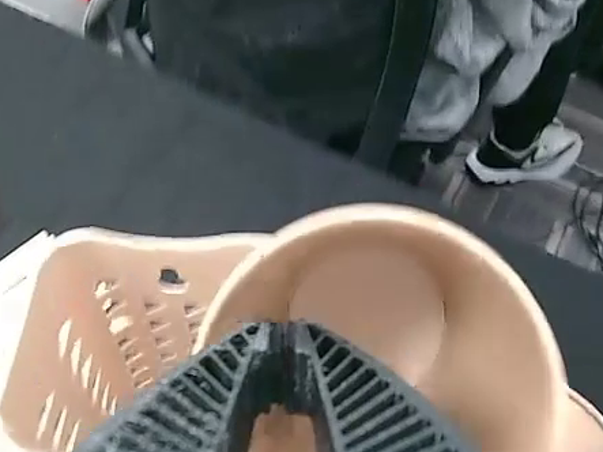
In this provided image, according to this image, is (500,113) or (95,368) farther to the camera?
(500,113)

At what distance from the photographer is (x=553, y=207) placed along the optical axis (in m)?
1.433

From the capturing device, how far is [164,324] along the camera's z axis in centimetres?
27.1

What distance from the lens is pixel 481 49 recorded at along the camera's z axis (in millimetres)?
678

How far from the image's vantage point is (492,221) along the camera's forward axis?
140.2 cm

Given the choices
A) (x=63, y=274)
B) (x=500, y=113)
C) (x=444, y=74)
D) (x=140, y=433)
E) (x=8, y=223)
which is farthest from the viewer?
(x=500, y=113)

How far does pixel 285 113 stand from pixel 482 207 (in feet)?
2.516

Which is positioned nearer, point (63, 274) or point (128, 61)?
point (63, 274)

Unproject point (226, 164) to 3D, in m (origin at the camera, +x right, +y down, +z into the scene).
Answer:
(-0.053, -0.044, 0.443)

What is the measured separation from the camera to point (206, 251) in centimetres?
23.0

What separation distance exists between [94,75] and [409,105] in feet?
1.293

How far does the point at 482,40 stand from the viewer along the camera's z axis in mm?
672

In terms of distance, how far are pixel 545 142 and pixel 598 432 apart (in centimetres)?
129.7

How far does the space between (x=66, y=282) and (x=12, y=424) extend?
0.053 meters

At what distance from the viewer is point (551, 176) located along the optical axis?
1462 mm

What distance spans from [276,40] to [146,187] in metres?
0.343

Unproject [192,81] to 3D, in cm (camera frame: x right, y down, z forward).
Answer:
(-14.9, -19.9, 85.5)

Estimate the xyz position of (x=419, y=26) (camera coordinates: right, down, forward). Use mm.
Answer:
(124, -208, 644)

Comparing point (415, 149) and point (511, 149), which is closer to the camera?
point (415, 149)

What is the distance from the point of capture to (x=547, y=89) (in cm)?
128.1

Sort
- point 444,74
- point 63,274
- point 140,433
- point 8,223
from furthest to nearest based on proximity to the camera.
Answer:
point 444,74, point 8,223, point 63,274, point 140,433

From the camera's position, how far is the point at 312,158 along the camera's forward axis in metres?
0.450

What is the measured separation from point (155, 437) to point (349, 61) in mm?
658
